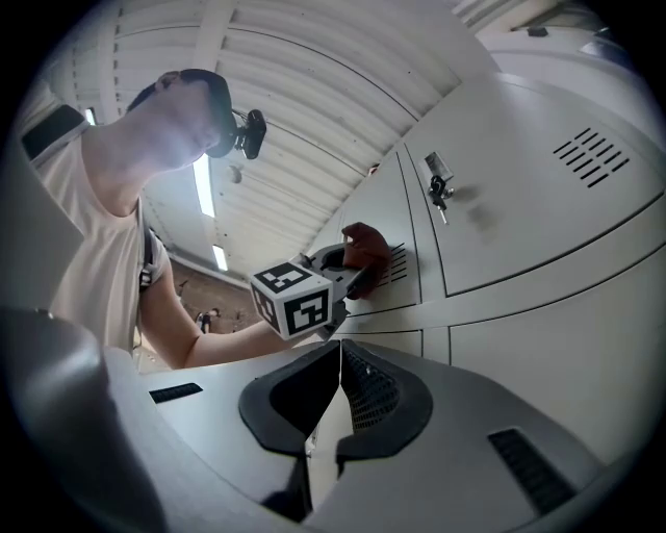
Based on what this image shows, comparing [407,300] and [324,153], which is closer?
[407,300]

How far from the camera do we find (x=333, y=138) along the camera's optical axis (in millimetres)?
1191

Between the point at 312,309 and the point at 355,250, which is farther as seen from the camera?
the point at 355,250

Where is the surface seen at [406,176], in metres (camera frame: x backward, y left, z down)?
(-0.280, -0.144, -0.180)

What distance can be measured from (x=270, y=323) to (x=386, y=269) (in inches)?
7.11

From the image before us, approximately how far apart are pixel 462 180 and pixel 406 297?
0.174 metres

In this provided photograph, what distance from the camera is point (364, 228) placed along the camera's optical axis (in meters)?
0.225

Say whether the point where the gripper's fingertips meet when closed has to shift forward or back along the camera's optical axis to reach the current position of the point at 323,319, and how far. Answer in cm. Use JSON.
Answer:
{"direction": "forward", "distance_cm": 7.7}

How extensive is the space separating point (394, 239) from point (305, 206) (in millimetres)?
1909

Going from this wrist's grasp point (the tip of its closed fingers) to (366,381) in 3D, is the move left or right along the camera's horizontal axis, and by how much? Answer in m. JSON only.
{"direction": "right", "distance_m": 0.024}

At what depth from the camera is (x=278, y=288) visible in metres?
0.150

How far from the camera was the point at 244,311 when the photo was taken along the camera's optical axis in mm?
4428

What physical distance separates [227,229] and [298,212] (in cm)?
159.5

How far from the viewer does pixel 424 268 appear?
17.8cm

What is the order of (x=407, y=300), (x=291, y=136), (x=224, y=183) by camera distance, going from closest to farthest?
(x=407, y=300)
(x=291, y=136)
(x=224, y=183)

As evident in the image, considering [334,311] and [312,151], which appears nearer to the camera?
[334,311]

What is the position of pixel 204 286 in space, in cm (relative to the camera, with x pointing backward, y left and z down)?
(-386.2, 388.1, 65.3)

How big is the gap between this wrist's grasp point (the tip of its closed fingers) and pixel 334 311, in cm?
8.9

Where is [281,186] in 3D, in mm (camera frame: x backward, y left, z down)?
(-1705, 639, -926)

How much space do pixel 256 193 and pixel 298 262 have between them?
2.083 meters

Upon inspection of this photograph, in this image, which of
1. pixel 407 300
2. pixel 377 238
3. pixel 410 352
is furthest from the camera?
pixel 377 238

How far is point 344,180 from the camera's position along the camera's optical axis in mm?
1555

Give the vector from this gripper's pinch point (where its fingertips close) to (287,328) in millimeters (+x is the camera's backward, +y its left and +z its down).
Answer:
(-52, 44, 16)

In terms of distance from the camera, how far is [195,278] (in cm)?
373.6

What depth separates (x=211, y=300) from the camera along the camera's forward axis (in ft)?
12.757

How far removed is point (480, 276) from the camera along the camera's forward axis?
0.116 metres

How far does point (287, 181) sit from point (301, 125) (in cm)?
64.9
